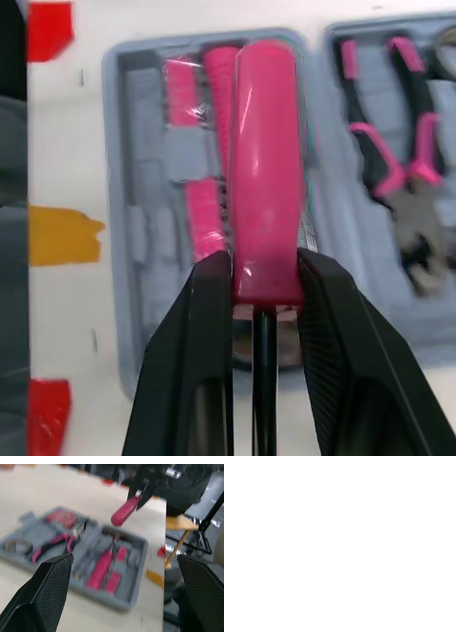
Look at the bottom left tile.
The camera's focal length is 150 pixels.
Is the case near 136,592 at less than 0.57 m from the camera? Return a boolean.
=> true
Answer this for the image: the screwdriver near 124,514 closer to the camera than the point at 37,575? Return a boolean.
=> false
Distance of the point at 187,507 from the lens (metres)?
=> 0.991
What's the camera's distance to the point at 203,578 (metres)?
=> 0.075
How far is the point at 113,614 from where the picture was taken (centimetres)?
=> 22.5
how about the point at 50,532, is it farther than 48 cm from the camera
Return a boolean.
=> false
